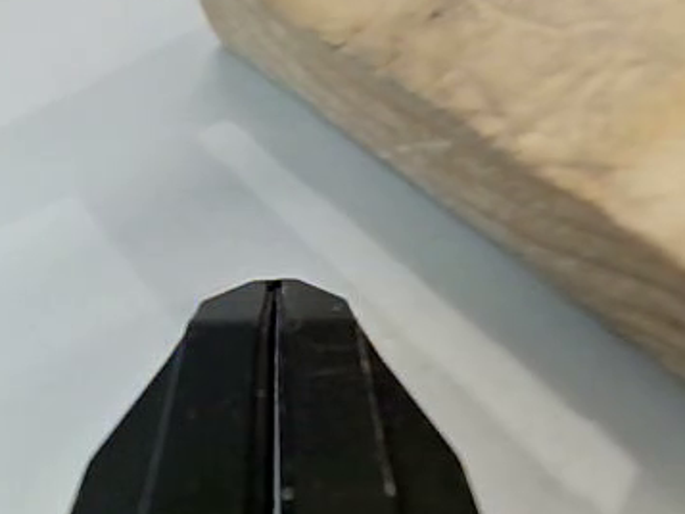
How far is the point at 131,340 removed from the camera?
0.11 m

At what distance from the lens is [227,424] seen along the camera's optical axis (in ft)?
0.20

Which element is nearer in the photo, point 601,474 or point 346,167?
point 601,474

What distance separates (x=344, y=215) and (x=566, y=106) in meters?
0.04

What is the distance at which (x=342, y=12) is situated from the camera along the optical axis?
0.361ft

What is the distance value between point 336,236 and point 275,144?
28 mm

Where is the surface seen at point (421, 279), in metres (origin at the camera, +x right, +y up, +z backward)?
(0.013, -0.004, -0.103)

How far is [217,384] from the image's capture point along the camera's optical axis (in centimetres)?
6.6

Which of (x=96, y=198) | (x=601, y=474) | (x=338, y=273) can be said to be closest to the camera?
(x=601, y=474)

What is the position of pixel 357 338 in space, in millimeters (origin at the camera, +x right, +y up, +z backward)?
(2, -11, -78)

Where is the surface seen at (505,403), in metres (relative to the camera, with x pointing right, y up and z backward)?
(0.024, -0.022, -0.092)

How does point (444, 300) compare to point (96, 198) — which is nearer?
point (444, 300)

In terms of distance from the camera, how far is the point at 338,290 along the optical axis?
0.11m

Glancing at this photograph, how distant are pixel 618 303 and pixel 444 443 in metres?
0.04

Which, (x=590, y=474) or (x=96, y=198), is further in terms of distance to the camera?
(x=96, y=198)

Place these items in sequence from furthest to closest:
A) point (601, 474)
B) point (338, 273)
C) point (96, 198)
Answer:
point (96, 198)
point (338, 273)
point (601, 474)

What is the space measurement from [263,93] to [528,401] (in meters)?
0.09

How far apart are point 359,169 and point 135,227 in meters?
0.05

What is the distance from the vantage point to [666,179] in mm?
82

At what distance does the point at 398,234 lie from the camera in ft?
0.35

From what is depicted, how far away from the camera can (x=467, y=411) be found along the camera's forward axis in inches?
3.64

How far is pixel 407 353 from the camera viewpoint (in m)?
0.10
